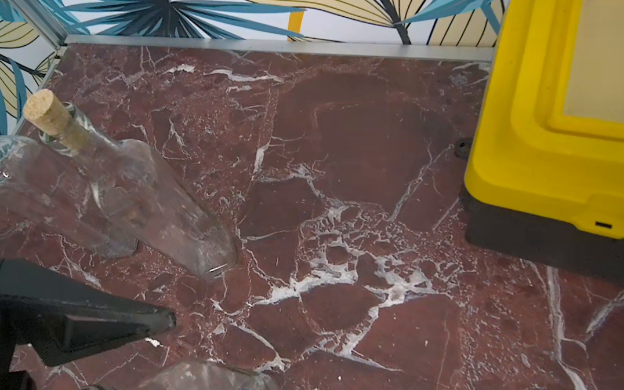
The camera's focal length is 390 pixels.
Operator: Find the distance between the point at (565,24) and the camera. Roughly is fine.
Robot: About 285 mm
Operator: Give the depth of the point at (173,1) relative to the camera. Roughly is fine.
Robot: About 584 mm
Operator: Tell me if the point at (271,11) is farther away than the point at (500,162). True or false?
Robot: True
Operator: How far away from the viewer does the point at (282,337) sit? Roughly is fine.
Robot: About 407 mm
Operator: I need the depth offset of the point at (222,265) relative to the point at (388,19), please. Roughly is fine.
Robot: About -98 mm
